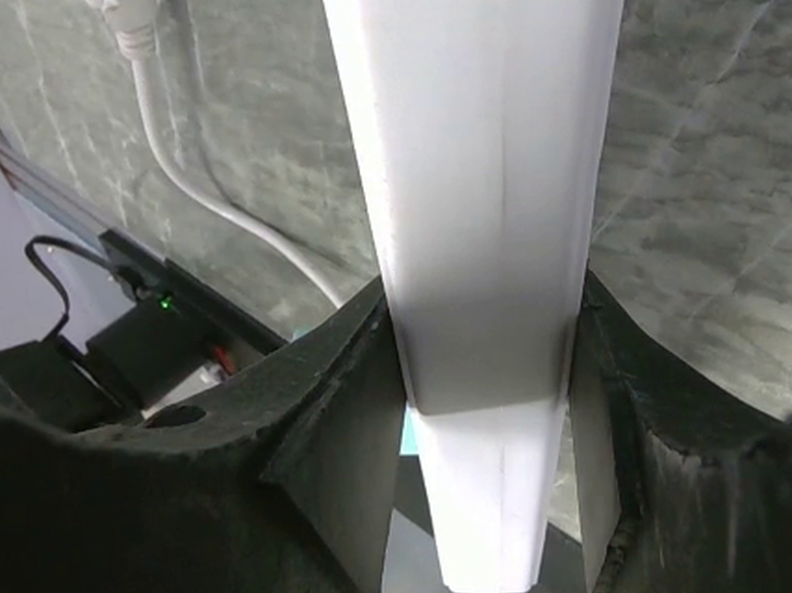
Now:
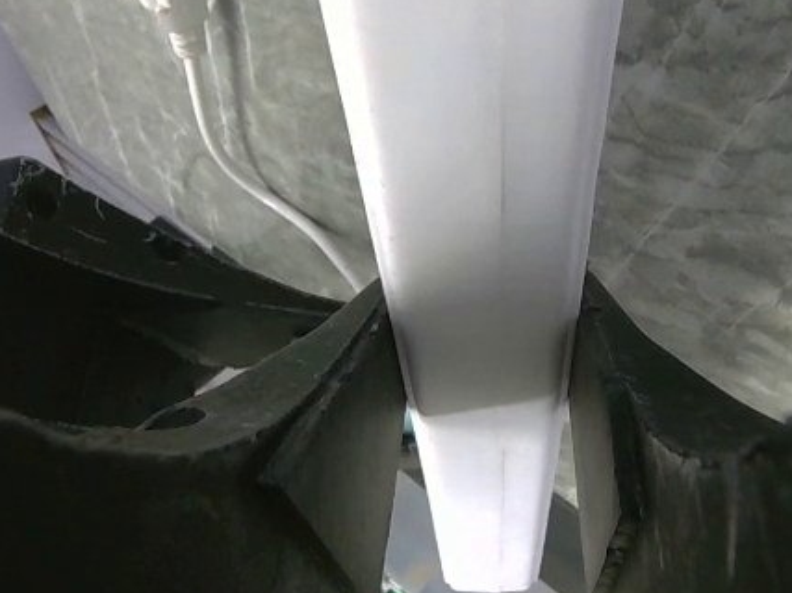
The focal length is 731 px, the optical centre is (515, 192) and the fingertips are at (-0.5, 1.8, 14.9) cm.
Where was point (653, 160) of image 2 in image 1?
[607, 148]
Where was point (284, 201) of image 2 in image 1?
[238, 207]
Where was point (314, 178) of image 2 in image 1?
[267, 182]
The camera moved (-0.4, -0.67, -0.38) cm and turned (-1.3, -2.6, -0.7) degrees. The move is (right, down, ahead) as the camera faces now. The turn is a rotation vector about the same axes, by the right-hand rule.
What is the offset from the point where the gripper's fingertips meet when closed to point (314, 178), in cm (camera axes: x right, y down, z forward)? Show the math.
Match in image 1: (267, 182)
Lens distortion: small
Without the rotation = (267, 182) rotated by (1.3, 2.6, 0.7) degrees = (304, 163)
Shift in y = 163 - 178 = -15 px
Pixels from centre = 163 - 192 = -29 px
Depth = (focal length * move down - pixels from centre * move ahead) / shift = (731 * (-0.67) - (-29) * (-0.38)) / (-15) = (-489.77 - 11.02) / (-15) = -500.79 / (-15) = 33.4 cm
Right of the camera = (x - centre x) * depth / focal length = (314 - 515) * 33.4 / 731 = -9.2 cm
Down from the camera = (y - centre y) * depth / focal length = (178 - 192) * 33.4 / 731 = -0.6 cm
From the fingertips = (right, down, depth) - fingertips = (-9.2, -0.6, 33.4) - (-0.5, 1.8, 14.9) = (-8.7, -2.4, 18.5) cm
Would closing now pinch that exact spot? no
